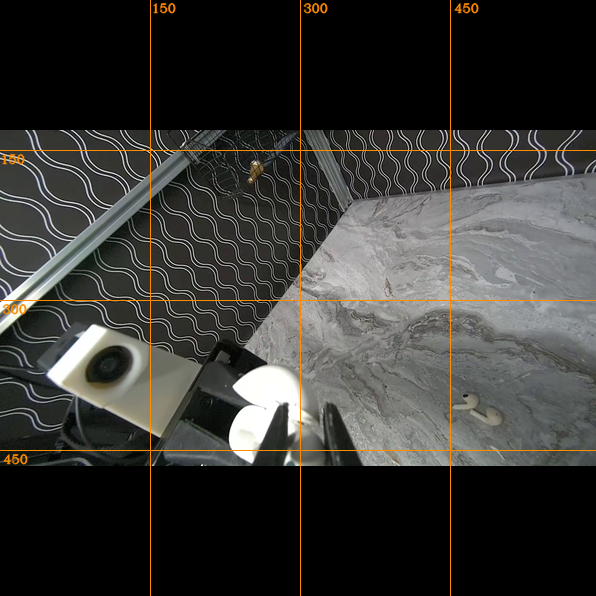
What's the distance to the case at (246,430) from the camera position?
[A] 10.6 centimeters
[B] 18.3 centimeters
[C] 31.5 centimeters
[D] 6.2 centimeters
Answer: A
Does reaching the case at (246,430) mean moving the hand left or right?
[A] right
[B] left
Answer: B
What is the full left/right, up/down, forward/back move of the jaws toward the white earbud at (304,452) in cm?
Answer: 0.0 centimeters to the right; 0.2 centimeters down; 1.2 centimeters back
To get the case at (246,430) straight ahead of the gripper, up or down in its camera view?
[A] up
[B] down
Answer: B
